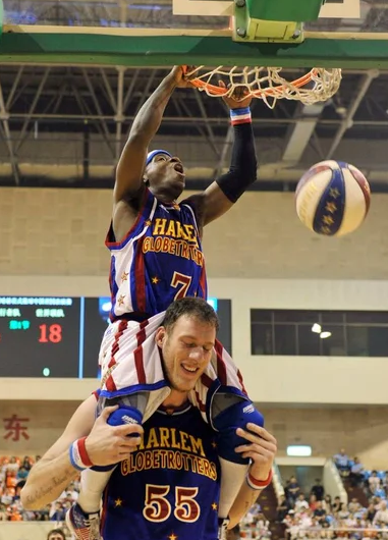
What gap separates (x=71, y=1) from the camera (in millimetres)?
3999

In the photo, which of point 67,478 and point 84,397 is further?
point 84,397

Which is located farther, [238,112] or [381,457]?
[381,457]

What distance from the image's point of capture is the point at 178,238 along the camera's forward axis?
4407 mm

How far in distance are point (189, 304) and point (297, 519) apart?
64.2 feet

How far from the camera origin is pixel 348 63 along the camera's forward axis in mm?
3860

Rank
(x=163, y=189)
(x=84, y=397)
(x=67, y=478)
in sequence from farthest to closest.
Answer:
(x=84, y=397), (x=163, y=189), (x=67, y=478)

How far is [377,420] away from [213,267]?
709 centimetres

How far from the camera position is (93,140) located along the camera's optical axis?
87.5 feet

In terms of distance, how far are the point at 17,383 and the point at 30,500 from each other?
66.6 ft

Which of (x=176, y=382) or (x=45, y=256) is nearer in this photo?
(x=176, y=382)

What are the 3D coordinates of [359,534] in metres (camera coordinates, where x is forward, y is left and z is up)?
(20.47, -4.03, -6.41)

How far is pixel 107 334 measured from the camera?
427cm

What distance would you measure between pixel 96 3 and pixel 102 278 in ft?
68.3

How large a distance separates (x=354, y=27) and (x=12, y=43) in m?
1.56

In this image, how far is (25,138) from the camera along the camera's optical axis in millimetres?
26213

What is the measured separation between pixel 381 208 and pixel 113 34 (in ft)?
81.1

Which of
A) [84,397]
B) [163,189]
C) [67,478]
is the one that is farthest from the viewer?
[84,397]

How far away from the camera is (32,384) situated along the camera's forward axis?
23.7 m

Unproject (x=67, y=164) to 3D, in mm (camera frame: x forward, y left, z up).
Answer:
(26680, 3990, 3330)

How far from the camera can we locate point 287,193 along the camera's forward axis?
27.6m

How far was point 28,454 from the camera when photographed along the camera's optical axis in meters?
25.7

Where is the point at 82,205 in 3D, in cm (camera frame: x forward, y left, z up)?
(2705, 356, 207)
